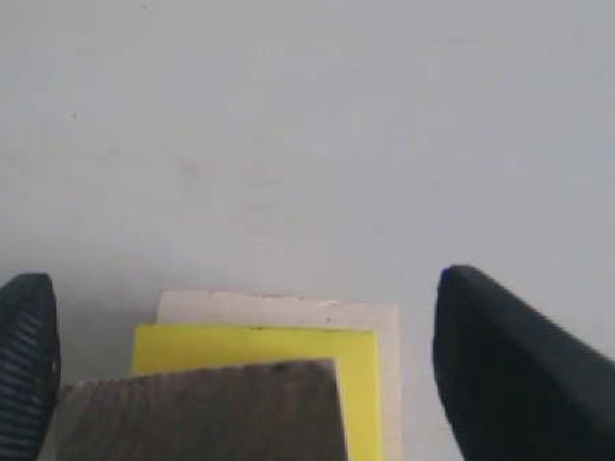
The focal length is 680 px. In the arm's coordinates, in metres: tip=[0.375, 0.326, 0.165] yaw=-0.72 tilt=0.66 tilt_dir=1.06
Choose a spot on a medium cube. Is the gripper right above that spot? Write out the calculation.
Medium cube: at (199, 427)
Spot straight below the gripper: (271, 324)
Offset right in the image ≈ -0.007 m
Offset up in the image ≈ -0.017 m
Image right, in the arm's axes = (cos(yaw), sin(yaw)) = (cos(-0.72), sin(-0.72)) = (0.752, -0.659)
Image up, in the arm's axes = (-sin(yaw), cos(yaw)) = (0.659, 0.752)
Move = offset right × image right + offset up × image up = -0.007 × (0.752, -0.659) + (-0.017) × (0.659, 0.752) = (-0.016, -0.008) m
Goal = tip + move = (0.375, 0.326) + (-0.016, -0.008) = (0.359, 0.318) m
Distance to move = √((-0.016)² + (-0.008)²) = 0.018 m
Lined up (within 0.02 m)? 0.018 < 0.02, so yes
